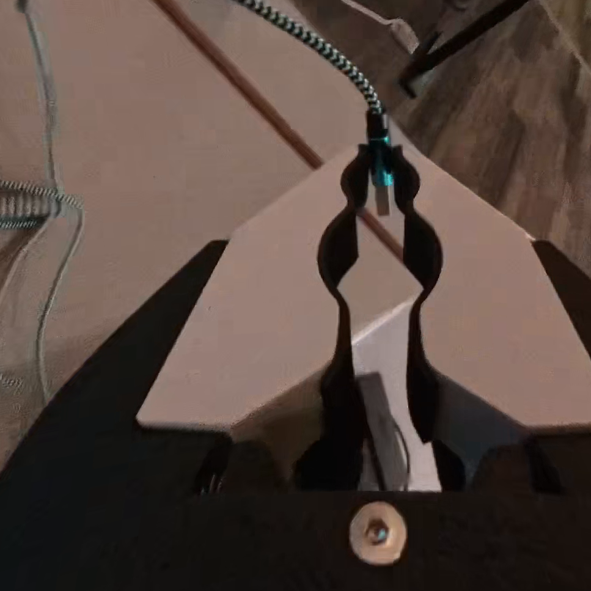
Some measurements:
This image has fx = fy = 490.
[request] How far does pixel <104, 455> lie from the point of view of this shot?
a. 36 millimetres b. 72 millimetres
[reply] b. 72 millimetres
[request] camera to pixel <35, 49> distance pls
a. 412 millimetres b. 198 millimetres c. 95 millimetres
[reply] a. 412 millimetres
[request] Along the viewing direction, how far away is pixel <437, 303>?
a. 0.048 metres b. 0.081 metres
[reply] b. 0.081 metres
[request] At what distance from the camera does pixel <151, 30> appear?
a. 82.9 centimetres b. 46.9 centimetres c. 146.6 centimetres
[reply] b. 46.9 centimetres
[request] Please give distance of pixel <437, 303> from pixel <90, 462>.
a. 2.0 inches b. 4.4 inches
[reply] a. 2.0 inches
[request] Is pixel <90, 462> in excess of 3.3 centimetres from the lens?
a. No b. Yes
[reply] b. Yes
